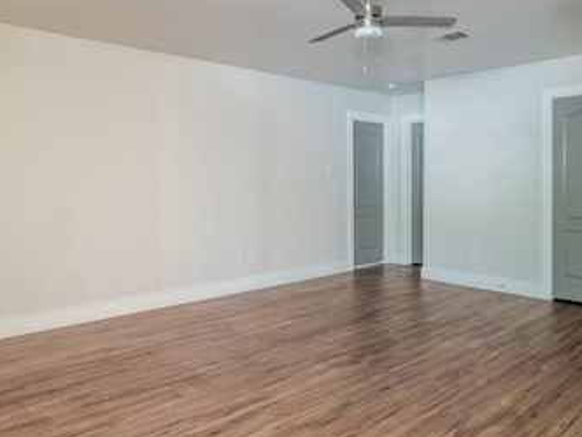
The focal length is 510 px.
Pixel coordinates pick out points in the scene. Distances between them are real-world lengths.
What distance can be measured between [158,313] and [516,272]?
4.09m

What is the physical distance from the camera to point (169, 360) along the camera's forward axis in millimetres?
3953

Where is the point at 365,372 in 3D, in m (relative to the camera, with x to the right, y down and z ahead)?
(0.54, 1.09, 3.54)

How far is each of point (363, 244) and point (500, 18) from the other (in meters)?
4.33

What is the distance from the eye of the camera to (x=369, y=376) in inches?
137

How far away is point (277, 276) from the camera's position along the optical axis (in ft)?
21.8

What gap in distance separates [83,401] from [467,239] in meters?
4.77

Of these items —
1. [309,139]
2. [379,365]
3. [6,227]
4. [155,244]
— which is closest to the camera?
[379,365]

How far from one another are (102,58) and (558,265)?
5279mm

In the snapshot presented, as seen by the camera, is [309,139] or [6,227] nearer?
[6,227]

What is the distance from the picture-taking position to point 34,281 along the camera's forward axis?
4.79 metres

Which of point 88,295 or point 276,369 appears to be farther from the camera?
point 88,295

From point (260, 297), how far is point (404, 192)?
320 centimetres

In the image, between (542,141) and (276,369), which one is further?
(542,141)

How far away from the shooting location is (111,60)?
5164 millimetres

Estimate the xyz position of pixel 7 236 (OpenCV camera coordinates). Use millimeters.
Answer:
(-2459, 157, 4664)

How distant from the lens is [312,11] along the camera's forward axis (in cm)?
391

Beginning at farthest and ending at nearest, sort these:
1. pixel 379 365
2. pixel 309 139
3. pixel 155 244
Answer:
pixel 309 139 > pixel 155 244 > pixel 379 365

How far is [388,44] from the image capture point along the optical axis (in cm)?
489

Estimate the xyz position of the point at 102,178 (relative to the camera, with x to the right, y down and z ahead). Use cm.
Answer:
(-183, -39, 516)

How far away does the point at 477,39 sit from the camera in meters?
4.63

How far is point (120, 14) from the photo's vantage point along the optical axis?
421 centimetres

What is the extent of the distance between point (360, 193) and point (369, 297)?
2.28 meters
